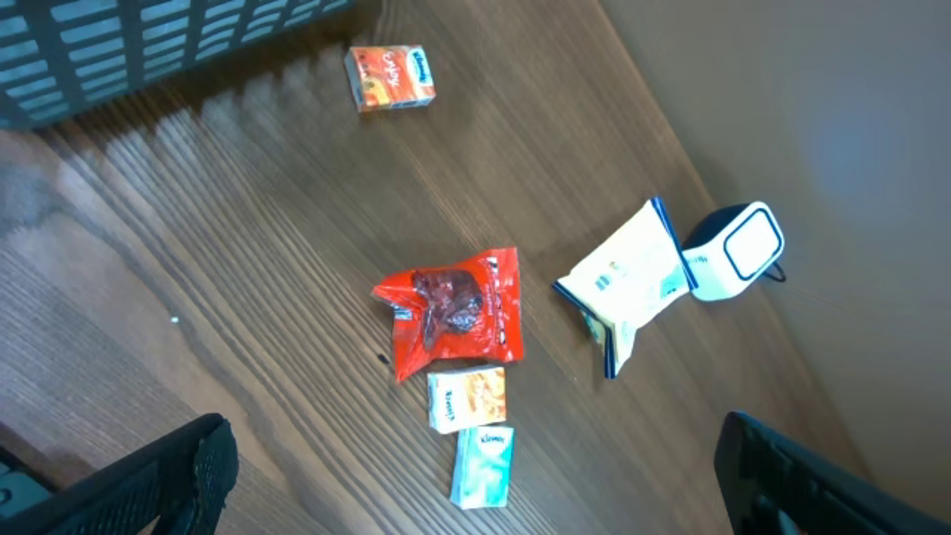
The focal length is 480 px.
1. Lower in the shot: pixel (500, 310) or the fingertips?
The fingertips
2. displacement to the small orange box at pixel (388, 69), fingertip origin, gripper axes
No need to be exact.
0.08 m to the left, 0.04 m up, 0.40 m forward
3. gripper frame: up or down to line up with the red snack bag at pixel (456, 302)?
Down
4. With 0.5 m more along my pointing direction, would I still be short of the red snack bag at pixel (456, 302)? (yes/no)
No
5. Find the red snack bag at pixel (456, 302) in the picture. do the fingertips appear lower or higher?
Lower
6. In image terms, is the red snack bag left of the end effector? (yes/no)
Yes
